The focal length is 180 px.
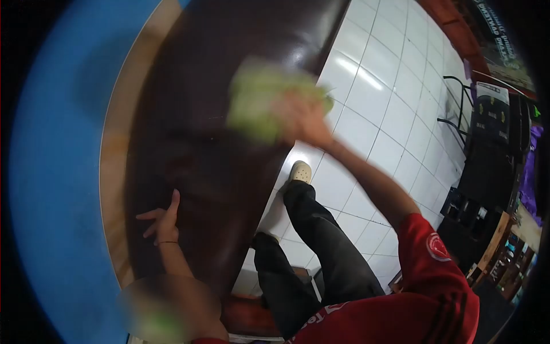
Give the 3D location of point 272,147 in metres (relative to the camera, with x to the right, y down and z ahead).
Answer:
(-0.015, -0.064, 0.384)

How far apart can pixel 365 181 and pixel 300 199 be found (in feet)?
1.842

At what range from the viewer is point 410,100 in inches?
36.58

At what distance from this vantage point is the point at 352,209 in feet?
3.685

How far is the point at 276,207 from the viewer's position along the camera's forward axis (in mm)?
1020

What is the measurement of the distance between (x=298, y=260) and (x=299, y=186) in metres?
0.619

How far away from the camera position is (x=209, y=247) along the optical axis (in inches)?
20.28

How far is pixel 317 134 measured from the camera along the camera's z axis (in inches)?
14.31

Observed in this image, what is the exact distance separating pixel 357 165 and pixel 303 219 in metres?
0.508

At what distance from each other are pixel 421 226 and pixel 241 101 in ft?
1.239

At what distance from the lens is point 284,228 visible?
1.073m

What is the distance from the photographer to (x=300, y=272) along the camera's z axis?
3.634 ft

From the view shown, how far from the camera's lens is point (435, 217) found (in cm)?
138.9

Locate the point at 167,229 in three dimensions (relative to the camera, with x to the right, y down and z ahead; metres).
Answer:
(-0.244, 0.114, 0.315)

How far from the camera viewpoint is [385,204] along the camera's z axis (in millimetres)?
281

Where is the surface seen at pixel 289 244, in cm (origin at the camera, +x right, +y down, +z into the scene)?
(7.1, 45.6, 111.9)
